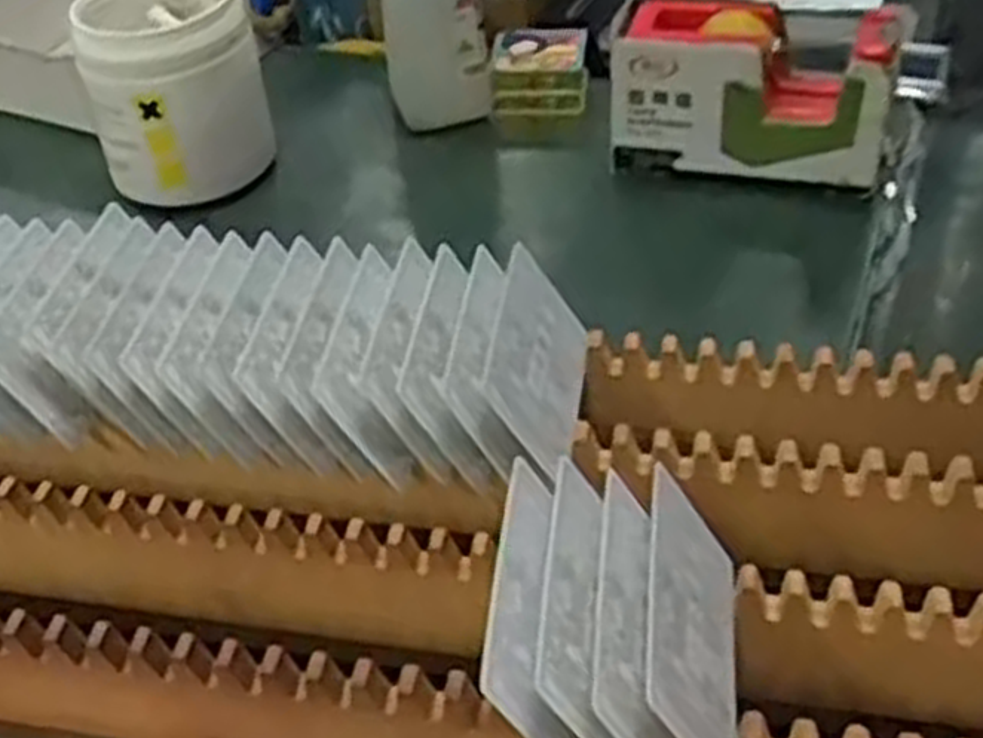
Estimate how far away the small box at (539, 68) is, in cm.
69.7
